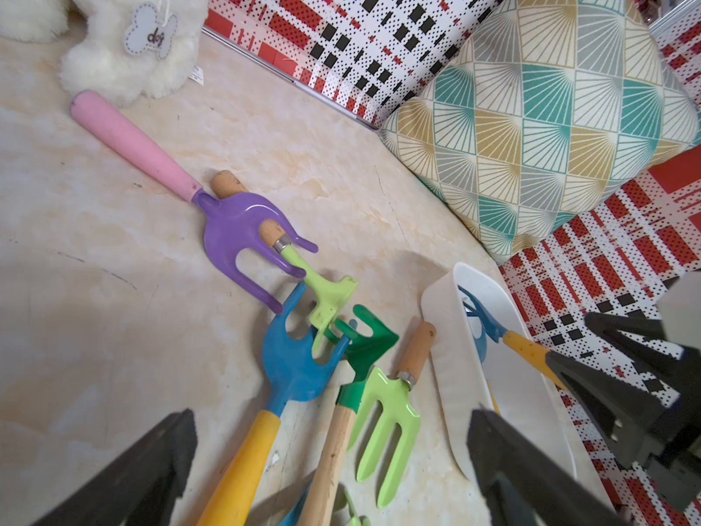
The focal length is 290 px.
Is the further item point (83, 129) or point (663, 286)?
point (663, 286)

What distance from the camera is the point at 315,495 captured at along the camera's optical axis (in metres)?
0.191

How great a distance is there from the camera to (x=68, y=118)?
0.684ft

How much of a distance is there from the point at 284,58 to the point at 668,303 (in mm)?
564

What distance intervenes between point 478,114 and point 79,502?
1.969 ft

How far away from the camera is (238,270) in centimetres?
24.5

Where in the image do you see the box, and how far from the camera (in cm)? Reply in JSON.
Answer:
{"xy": [446, 364], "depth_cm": 35.4}

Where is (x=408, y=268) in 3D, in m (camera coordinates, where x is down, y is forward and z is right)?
(0.007, 0.446, 0.084)

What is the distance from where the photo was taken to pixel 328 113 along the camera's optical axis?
0.504m

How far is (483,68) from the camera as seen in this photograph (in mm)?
504

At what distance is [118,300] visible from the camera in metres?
0.182

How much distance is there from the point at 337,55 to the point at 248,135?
29.6 cm

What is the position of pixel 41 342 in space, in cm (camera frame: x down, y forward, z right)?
(4.0, 15.0, -16.9)

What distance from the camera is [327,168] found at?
0.422 metres

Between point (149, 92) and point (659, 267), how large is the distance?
0.833 metres

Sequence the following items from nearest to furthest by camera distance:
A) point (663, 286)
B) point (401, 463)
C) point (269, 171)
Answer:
point (401, 463), point (269, 171), point (663, 286)

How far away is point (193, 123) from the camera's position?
0.291 meters

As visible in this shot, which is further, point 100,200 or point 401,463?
point 401,463
